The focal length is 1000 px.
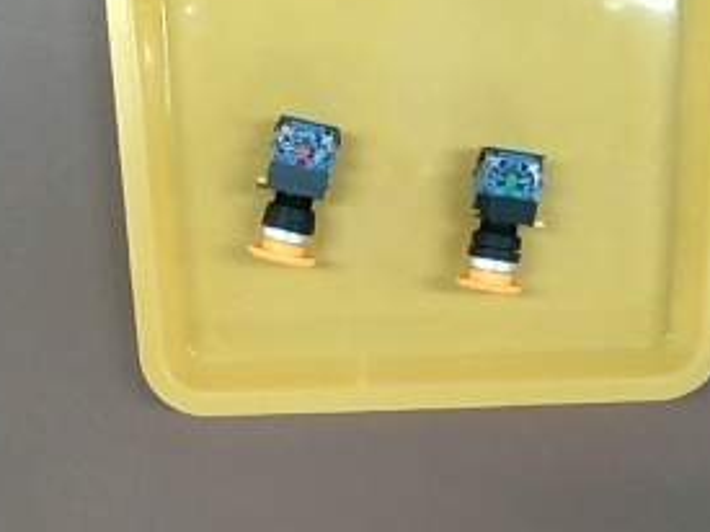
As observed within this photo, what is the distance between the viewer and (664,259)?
1.918ft

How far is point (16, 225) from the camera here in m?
0.58

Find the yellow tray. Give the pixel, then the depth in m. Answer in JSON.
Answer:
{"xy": [171, 140], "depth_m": 0.572}

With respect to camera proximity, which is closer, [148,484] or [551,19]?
[551,19]

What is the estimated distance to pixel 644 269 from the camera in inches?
23.04

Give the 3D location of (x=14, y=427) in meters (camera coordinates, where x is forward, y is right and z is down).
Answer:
(0.597, -0.207, 0.098)

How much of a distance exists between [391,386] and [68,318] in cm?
19.4

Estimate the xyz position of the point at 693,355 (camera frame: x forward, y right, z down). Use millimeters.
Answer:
(567, 192, 51)

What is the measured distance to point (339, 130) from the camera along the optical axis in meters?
0.57

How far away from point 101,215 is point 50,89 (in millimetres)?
75

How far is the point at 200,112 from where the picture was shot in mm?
571

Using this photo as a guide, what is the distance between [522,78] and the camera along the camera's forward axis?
22.38 inches

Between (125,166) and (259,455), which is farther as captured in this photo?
(259,455)

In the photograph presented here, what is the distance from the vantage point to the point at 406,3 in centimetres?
56.2

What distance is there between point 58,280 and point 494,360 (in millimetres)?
260

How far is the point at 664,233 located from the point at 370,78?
190 millimetres

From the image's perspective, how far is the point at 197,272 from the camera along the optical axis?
585 mm
